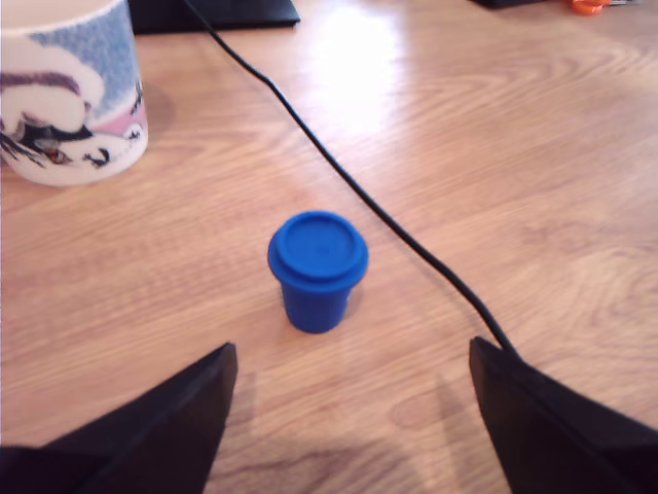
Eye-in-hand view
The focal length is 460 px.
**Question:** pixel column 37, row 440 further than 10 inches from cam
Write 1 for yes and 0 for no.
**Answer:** 0

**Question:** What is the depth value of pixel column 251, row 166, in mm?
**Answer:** Around 257 millimeters.

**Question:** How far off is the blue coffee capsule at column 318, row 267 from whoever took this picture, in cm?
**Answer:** I'd say 15.6 centimeters.

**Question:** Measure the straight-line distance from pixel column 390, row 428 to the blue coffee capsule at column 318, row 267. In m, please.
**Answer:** Straight line: 0.063 meters.

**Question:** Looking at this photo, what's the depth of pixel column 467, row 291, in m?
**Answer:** Pixel column 467, row 291 sits about 0.198 meters away.

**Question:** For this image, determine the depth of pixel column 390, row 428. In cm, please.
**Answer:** Depth: 16.4 centimeters.

